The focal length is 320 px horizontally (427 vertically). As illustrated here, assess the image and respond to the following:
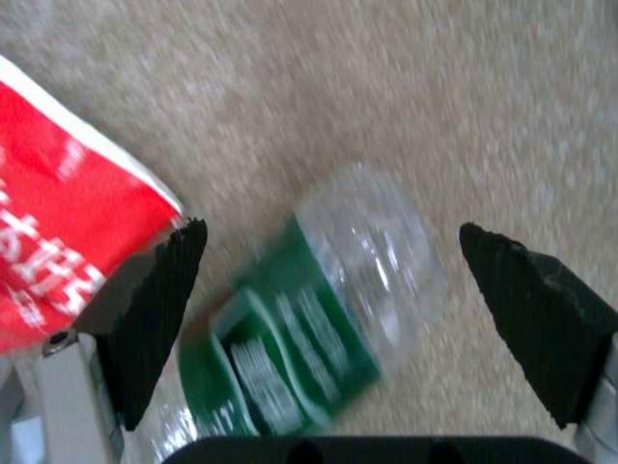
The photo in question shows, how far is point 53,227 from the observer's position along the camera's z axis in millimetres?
141

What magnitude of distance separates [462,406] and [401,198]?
89mm

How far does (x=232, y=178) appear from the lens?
165 millimetres

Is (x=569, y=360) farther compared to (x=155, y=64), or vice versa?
(x=155, y=64)

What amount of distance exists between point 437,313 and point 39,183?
0.199 metres

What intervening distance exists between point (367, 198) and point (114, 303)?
0.124 m

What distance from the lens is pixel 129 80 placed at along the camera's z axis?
163 millimetres

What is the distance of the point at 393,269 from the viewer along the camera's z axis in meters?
0.167

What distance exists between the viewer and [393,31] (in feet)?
0.568

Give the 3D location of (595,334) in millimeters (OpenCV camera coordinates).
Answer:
(64, 17, 71)

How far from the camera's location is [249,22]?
0.169 meters

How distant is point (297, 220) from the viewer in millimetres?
163

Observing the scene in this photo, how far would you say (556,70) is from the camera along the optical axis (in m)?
0.178

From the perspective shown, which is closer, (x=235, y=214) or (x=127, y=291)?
(x=127, y=291)

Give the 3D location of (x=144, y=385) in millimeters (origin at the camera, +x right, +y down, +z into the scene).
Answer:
(-43, 29, 80)

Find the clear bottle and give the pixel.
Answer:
[309,315]

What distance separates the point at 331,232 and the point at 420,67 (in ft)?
0.279
